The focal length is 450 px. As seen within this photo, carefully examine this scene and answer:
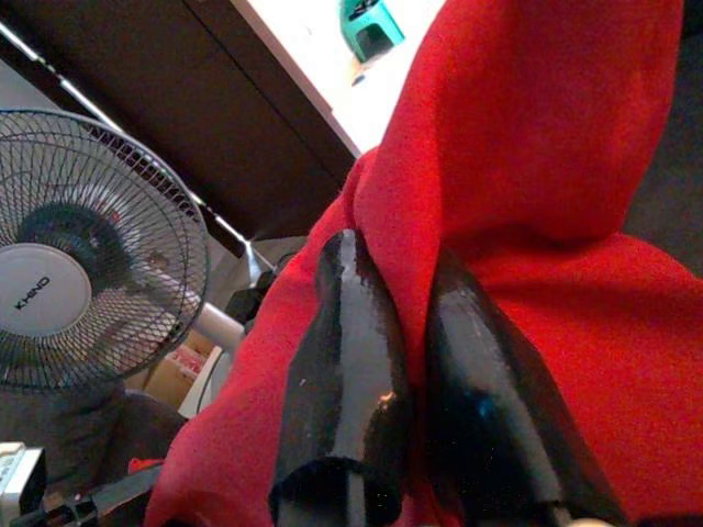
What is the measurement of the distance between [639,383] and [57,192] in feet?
1.894

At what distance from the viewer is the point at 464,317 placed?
0.062 m

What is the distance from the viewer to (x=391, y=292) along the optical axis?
68mm

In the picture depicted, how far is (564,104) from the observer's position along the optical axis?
8.1 cm

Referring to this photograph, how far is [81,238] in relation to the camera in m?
0.514

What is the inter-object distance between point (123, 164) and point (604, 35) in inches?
21.28

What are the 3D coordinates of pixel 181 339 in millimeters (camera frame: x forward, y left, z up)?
(568, 216, -109)

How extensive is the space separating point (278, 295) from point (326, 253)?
0.171 feet

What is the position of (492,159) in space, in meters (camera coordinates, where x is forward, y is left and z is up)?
(0.087, -0.028, 0.019)

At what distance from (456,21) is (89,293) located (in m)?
0.511

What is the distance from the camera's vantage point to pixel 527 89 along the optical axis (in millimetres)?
78

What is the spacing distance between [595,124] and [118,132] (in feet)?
1.751

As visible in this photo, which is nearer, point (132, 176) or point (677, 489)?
point (677, 489)

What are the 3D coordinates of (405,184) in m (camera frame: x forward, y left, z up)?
(0.069, -0.009, 0.011)

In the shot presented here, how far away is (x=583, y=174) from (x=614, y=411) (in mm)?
47

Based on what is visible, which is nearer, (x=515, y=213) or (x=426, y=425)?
(x=426, y=425)

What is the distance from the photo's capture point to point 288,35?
1.185 metres

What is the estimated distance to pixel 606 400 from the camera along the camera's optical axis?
83 mm

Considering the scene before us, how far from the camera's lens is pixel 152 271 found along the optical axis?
54.1cm

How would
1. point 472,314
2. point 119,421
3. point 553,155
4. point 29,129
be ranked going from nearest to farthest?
1. point 472,314
2. point 553,155
3. point 29,129
4. point 119,421

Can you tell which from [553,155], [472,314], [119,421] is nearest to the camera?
[472,314]

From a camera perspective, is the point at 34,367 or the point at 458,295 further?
the point at 34,367

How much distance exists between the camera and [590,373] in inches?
3.42
